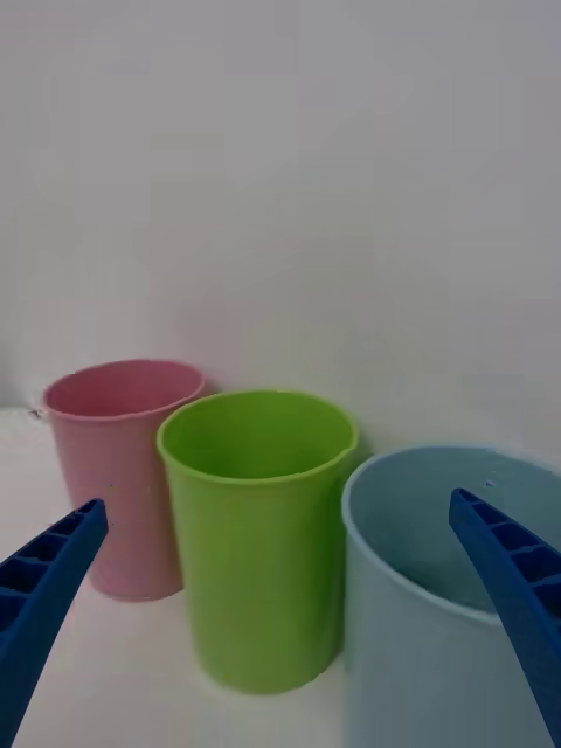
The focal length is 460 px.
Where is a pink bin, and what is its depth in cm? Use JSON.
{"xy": [111, 469], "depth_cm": 43.0}
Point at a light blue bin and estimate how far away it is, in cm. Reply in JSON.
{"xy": [427, 638], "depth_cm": 22.9}
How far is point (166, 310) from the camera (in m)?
0.550
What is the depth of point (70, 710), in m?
0.386
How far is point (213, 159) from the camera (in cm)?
43.8
